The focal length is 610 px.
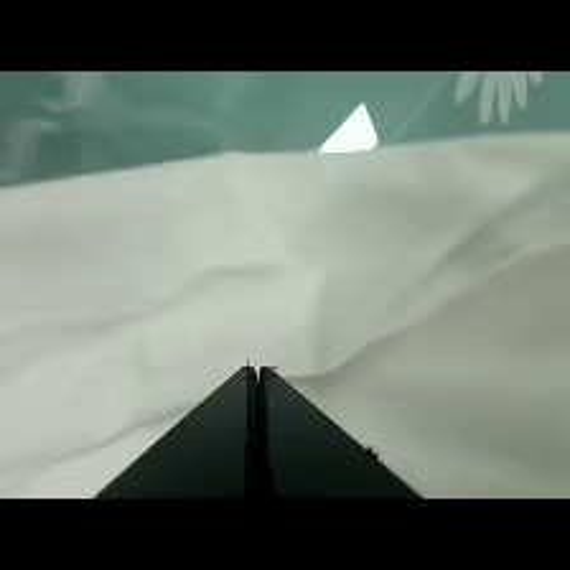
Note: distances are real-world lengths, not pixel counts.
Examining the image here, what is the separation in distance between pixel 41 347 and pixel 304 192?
5.34 inches

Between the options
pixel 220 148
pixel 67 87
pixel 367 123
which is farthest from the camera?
pixel 367 123

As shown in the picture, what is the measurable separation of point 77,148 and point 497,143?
264 millimetres

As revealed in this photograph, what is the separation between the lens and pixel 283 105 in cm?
26.7

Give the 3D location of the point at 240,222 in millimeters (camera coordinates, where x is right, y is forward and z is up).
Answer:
(-11, 268, 32)

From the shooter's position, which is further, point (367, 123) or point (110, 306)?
point (367, 123)

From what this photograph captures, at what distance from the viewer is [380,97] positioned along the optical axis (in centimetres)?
30.3

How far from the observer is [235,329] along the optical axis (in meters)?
0.281

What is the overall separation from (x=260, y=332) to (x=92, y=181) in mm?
109

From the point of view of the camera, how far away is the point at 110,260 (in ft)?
0.765

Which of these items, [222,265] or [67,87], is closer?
[67,87]

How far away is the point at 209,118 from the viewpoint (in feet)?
0.804

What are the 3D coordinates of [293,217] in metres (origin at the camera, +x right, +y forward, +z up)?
(0.013, 0.286, 0.036)

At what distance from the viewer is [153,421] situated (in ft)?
0.865

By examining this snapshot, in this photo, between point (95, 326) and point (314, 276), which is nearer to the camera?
point (95, 326)

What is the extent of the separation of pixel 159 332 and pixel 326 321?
3.89 inches

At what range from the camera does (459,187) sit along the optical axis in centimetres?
36.1

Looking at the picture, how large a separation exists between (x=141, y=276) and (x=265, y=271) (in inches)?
2.53

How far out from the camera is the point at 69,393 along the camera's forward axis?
236mm

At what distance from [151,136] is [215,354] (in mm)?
101

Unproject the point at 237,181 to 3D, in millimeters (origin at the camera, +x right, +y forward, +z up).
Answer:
(-12, 261, 48)

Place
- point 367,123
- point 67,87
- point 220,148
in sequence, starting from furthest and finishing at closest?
point 367,123 > point 220,148 > point 67,87

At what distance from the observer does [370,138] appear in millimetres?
305
